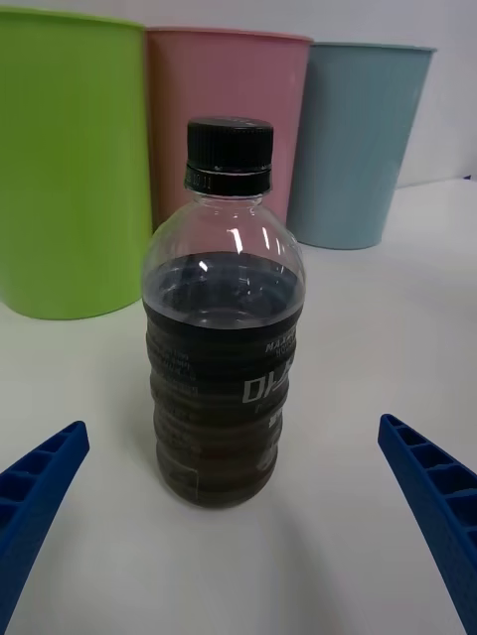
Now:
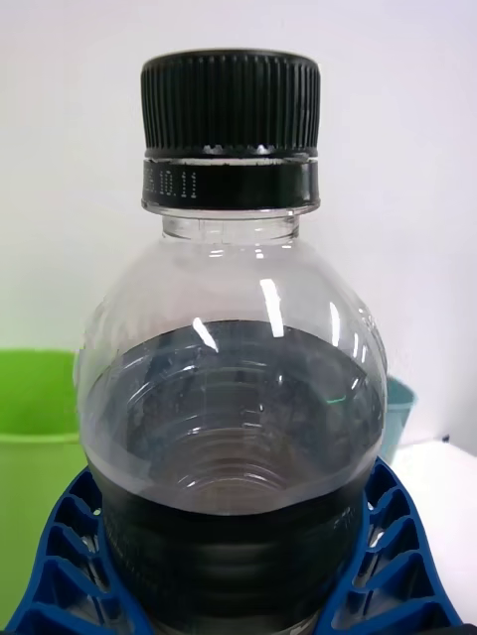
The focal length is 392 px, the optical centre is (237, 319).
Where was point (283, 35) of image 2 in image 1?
out of view
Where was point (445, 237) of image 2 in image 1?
out of view
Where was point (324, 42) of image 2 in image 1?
out of view
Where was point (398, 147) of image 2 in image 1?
out of view
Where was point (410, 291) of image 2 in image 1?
out of view
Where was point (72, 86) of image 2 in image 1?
out of view
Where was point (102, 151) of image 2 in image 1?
out of view
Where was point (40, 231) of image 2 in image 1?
out of view
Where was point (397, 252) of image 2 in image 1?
out of view
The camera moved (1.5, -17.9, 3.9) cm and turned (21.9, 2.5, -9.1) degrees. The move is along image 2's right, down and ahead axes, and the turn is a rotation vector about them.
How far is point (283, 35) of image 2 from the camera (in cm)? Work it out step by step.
Match in image 1: out of view, so can't triangulate
Depth by eye ≈ 42.9 cm
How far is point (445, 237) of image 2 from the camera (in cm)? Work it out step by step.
Match in image 1: out of view, so can't triangulate
Depth by eye ≈ 64.8 cm
